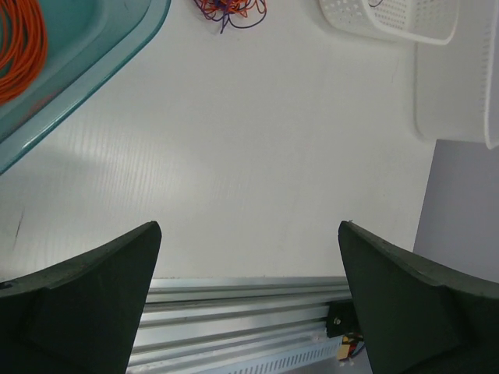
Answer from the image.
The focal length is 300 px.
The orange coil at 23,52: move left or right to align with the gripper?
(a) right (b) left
a
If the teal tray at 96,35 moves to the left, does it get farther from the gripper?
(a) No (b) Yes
b
